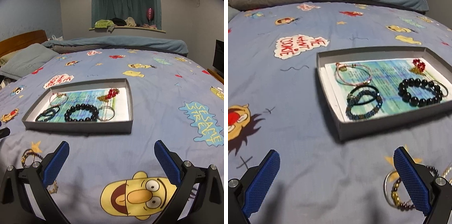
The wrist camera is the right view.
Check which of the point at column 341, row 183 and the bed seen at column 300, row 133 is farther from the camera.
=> The bed seen at column 300, row 133
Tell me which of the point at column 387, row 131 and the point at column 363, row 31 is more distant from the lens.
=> The point at column 363, row 31
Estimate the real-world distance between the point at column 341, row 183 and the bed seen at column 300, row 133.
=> 8.2 centimeters
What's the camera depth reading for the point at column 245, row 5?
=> 75.8 centimeters
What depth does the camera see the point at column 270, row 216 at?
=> 11.9 centimeters
